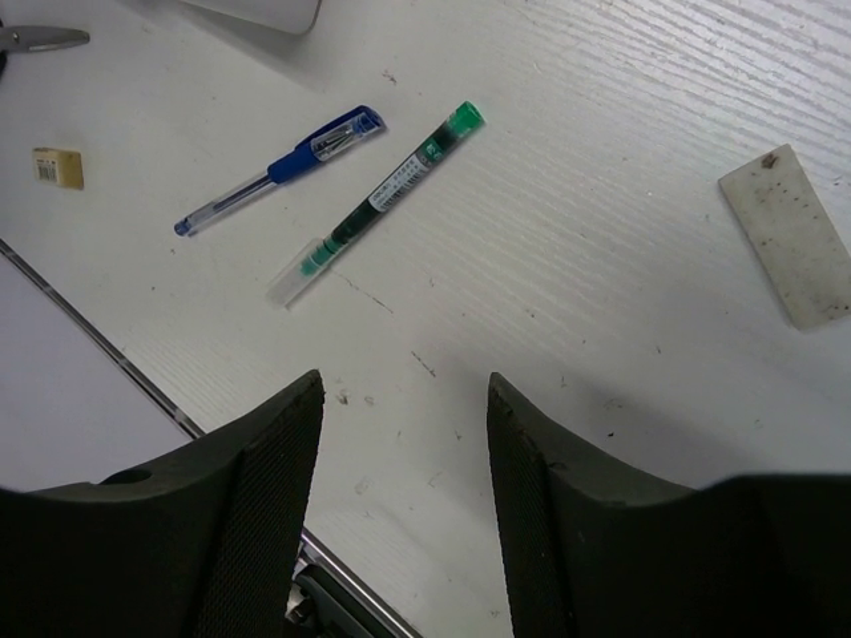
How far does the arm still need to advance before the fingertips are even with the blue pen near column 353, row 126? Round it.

0.13 meters

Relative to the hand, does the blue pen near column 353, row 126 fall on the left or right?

left

